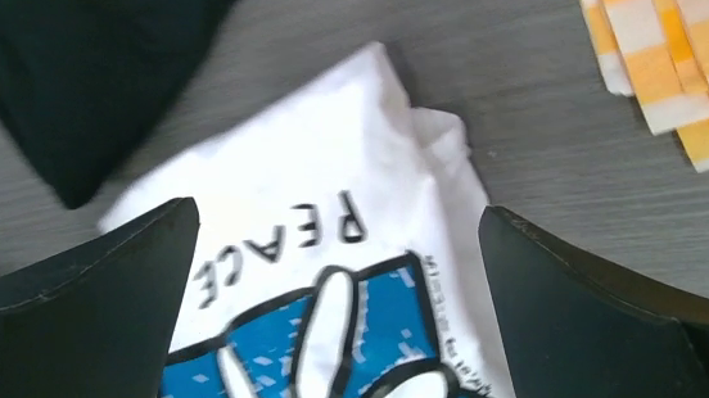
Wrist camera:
Approach-axis distance from fingertips to the cloth near [93, 10], please. [centimeters] Format: JSON
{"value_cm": 21.6}
Side of the cloth near [93, 10] with respect to the end effector: left or right? Format: JSON
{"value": "left"}
